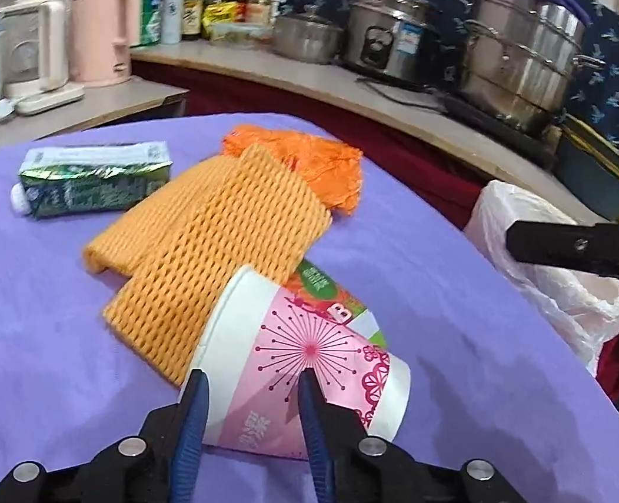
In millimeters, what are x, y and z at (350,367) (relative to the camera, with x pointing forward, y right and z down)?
(132, 16, 43)

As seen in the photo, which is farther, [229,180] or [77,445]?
[229,180]

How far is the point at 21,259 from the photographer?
0.622 ft

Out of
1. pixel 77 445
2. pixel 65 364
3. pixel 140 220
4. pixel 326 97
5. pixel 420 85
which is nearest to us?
pixel 77 445

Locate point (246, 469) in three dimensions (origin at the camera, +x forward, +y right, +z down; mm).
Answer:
(136, -25, 95)

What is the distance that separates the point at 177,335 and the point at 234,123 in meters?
0.362

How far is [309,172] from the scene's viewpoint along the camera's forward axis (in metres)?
0.323

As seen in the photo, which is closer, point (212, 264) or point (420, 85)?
point (212, 264)

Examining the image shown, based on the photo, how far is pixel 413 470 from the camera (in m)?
0.065

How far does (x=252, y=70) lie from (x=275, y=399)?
2.177 ft

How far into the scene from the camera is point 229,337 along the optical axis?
0.121m

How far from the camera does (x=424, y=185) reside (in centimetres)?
62.8

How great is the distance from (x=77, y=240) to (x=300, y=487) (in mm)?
215

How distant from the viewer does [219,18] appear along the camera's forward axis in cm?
89.3

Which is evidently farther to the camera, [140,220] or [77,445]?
[140,220]

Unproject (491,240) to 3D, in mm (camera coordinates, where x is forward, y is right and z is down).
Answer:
(371, 206, -16)

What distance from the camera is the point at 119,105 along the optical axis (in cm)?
53.8

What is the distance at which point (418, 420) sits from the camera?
18.2 cm

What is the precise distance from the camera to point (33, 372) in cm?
13.6

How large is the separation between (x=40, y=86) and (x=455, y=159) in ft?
2.407

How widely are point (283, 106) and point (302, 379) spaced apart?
0.633 metres

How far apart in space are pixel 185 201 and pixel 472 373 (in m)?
0.223

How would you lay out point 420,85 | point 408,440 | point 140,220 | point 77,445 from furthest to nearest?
point 420,85 → point 140,220 → point 408,440 → point 77,445
